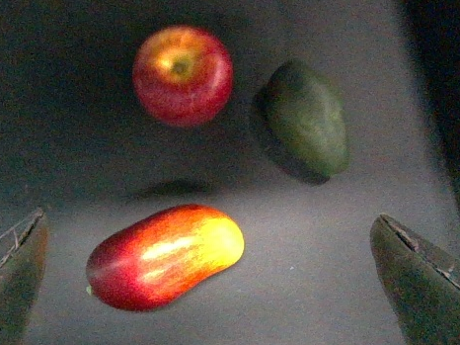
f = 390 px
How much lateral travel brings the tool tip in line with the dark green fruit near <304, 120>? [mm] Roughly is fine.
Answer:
91 mm right.
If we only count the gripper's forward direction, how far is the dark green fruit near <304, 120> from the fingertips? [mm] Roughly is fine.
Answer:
197 mm.
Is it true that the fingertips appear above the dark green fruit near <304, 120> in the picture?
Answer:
No.
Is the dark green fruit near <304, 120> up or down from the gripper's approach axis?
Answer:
Down.
